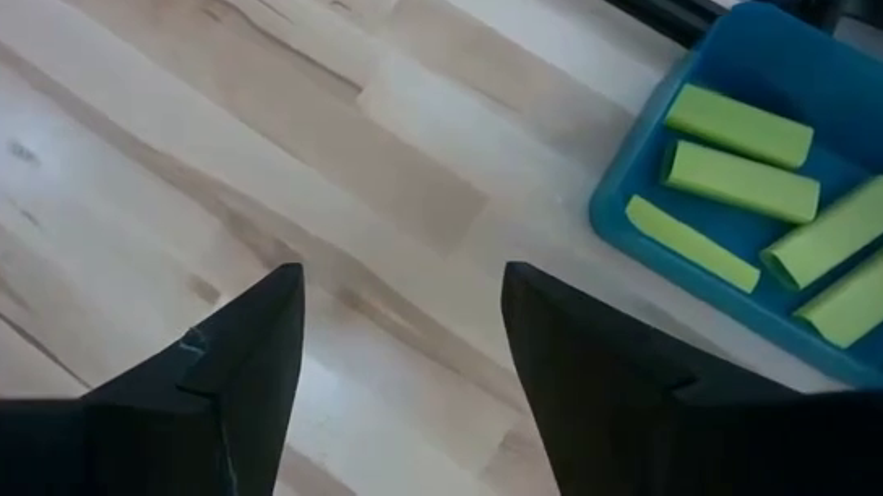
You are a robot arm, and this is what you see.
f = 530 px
The in-plane displacement between the gripper axis and the blue tray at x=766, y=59 amounts to 190 millimetres to the right and 30 millimetres up.
The gap between the jaw tips and the yellow-green block at x=710, y=115 is about 260 millimetres.
